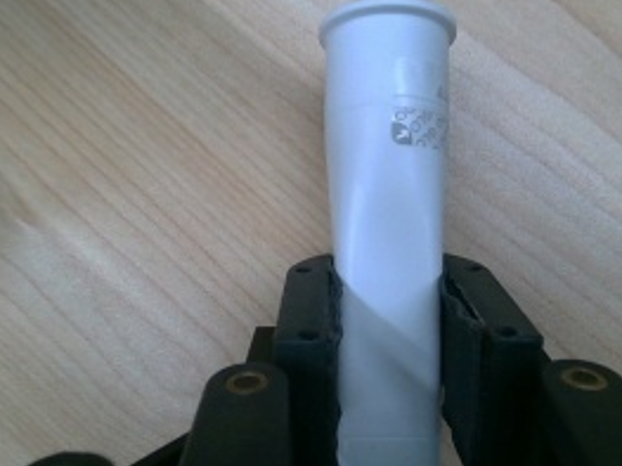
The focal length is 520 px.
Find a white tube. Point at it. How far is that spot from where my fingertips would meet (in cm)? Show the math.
Where the fingertips would meet: pixel (380, 290), depth ≈ 11.2 cm
White tube: pixel (386, 36), depth ≈ 8.4 cm
Forward = object depth − fingertip depth = 8.4 − 11.2 = -2.8 cm
Right of the fingertips ≈ -0.1 cm
Down from the fingertips ≈ -4.3 cm
Distance = √(forward² + right² + down²) = √((-2.8)² + (-0.1)² + (-4.3)²) = 5.1 cm
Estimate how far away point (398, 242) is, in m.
0.078
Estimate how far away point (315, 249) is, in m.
0.113
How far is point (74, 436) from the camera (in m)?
0.110
